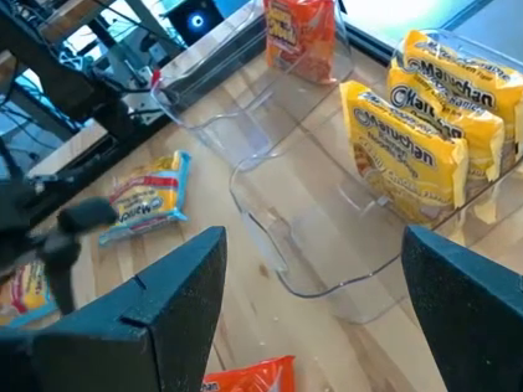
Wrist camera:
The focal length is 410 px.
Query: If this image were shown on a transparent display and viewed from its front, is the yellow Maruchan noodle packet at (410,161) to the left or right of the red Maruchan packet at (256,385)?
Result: right
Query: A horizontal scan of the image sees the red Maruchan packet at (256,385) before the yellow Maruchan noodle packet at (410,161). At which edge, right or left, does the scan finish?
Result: right
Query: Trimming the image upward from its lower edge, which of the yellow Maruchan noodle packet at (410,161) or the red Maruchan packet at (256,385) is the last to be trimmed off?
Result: the yellow Maruchan noodle packet
